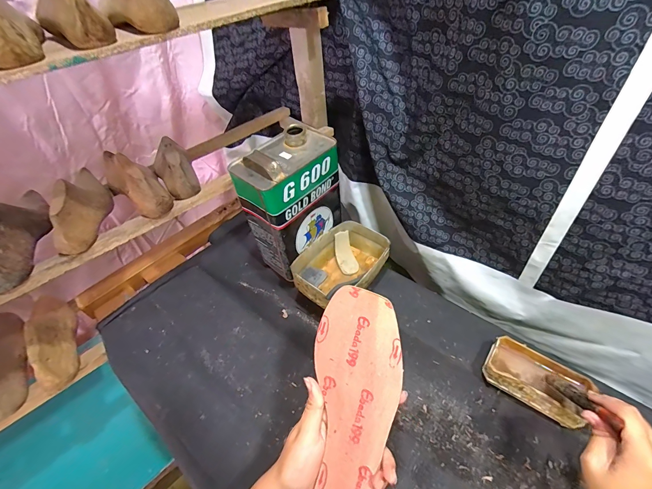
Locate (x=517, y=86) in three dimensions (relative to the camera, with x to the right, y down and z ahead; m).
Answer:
(0.274, -0.227, 0.440)

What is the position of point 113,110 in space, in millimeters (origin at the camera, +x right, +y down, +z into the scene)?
(-572, -361, 827)

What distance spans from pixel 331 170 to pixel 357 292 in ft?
0.929

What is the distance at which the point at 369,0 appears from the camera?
58.5 cm

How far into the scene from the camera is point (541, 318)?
2.099 ft

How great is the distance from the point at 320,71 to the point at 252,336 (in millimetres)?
572

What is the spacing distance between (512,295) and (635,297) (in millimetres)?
186

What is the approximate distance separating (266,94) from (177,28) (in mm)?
425

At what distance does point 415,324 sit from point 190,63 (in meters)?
0.919

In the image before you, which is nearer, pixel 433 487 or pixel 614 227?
pixel 433 487

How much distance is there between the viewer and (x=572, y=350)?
67.3cm

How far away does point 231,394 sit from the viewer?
478 millimetres

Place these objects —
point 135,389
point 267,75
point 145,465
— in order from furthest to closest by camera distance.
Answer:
point 267,75
point 145,465
point 135,389

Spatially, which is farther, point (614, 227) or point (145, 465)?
point (145, 465)

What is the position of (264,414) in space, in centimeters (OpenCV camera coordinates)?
(-9.1, 25.1, 45.4)

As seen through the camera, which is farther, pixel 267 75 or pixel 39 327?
pixel 267 75

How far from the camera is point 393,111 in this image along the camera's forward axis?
0.631 metres

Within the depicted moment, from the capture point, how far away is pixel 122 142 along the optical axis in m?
0.853

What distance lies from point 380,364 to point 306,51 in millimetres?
636

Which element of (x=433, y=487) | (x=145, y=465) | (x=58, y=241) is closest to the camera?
(x=433, y=487)

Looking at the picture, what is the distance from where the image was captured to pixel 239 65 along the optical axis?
78.5cm

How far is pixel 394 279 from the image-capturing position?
1.976 feet

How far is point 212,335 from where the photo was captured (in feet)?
1.796
